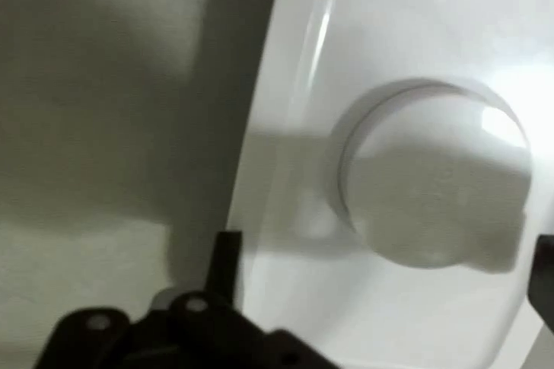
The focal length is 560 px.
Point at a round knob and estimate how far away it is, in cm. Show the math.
Location: (434, 168)
Opposite edges: (339, 173), (530, 180)
Apparent span = √((530 − 339)² + (180 − 173)²) = 191 px
Real span ≈ 5.5 cm
Distance = focal length × real span ÷ apparent span = 560 × 5.5 ÷ 191 = 16.1 cm
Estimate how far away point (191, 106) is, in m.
0.177
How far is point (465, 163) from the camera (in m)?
0.157
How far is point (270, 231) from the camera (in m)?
0.175
